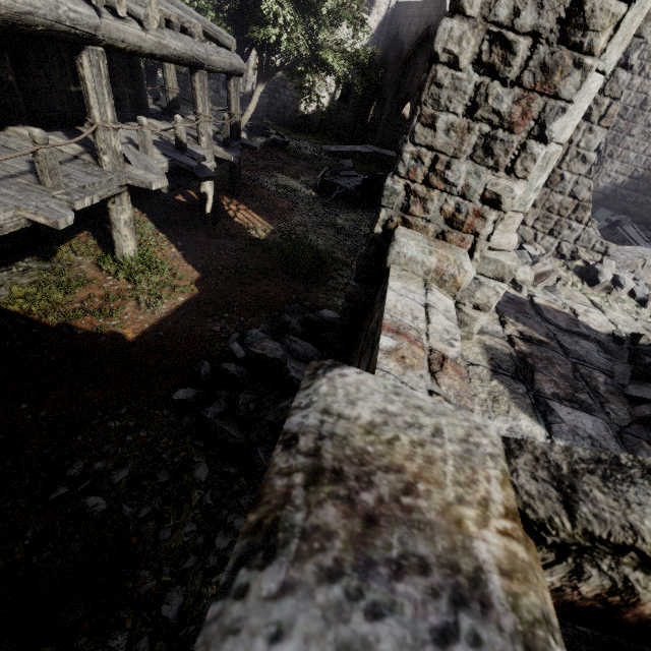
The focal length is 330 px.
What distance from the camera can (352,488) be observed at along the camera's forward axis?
1.54 feet

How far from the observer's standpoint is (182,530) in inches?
144

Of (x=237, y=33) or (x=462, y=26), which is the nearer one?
(x=462, y=26)

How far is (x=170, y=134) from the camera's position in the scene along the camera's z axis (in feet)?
30.9

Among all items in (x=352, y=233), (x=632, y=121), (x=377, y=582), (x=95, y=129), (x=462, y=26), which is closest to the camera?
(x=377, y=582)

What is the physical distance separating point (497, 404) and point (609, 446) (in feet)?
4.19

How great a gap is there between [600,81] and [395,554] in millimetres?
4513

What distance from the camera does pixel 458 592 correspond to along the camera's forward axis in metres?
0.40

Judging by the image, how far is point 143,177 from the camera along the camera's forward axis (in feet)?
19.9

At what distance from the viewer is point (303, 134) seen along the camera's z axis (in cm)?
2711

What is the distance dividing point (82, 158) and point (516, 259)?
289 inches

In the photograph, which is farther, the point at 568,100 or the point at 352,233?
the point at 352,233

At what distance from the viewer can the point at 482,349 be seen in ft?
14.7

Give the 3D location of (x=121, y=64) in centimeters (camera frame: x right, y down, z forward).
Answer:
(-527, -674, 841)

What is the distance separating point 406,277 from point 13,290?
677 centimetres

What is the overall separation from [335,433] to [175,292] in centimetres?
730

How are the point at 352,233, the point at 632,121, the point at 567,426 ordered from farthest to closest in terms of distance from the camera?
the point at 632,121
the point at 352,233
the point at 567,426

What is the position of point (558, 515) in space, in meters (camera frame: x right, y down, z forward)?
(0.37, 0.30, 0.52)

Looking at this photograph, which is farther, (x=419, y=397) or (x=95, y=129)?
(x=95, y=129)

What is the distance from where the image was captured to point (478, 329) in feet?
14.5

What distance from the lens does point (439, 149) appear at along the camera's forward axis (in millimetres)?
3293

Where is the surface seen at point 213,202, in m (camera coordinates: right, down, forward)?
(-3.93, -4.29, 11.38)

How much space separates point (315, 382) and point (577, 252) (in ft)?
34.3
